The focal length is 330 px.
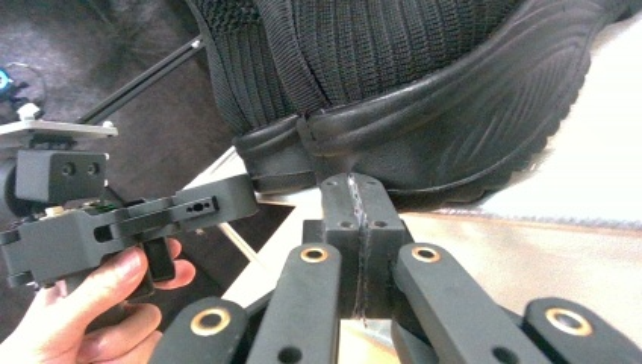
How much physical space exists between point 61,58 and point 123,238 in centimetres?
119.1

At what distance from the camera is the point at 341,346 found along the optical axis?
1.101ft

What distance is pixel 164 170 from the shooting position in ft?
3.85

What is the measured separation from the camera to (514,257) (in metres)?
0.30

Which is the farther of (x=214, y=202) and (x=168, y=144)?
(x=168, y=144)

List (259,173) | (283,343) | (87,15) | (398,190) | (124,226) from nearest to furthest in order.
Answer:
(283,343) < (398,190) < (124,226) < (259,173) < (87,15)

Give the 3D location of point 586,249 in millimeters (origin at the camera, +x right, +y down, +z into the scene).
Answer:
(216, 55, 264)

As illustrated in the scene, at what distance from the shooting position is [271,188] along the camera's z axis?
0.19 m

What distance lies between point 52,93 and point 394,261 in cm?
128.7

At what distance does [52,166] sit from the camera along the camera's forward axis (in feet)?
0.62

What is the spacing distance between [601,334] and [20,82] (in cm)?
131.8

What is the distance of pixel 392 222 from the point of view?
0.08m

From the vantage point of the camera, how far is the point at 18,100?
92.9cm

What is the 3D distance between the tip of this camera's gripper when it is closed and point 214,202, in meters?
0.09

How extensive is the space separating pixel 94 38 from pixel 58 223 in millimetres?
1216

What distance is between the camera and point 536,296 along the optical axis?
0.853 ft

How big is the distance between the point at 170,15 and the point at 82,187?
123.4 cm

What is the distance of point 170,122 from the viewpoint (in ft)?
3.88

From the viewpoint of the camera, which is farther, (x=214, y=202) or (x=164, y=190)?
(x=164, y=190)

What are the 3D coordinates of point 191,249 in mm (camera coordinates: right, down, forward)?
(-431, 227, 1099)

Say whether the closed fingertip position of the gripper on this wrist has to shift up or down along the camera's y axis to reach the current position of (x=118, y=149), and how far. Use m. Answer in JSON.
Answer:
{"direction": "up", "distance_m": 0.114}

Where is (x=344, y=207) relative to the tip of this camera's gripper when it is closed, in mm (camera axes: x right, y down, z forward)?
(-2, 1, -18)

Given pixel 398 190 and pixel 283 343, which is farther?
pixel 398 190

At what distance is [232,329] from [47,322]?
18.0 centimetres

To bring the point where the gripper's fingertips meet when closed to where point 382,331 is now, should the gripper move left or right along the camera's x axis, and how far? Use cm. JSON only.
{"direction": "right", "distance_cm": 5.2}

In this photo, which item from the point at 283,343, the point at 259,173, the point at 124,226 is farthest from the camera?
the point at 259,173

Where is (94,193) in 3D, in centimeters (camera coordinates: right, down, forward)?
(-15.2, 0.8, 22.0)
